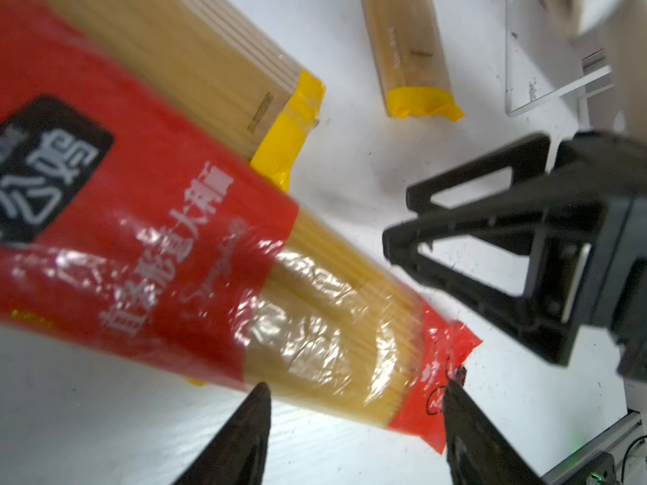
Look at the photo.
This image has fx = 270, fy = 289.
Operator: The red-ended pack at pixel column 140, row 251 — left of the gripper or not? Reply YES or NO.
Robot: YES
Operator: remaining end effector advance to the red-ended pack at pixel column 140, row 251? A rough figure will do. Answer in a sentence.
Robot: In the gripper's forward direction, the gap from the tips to the red-ended pack at pixel column 140, row 251 measures 0.02 m.
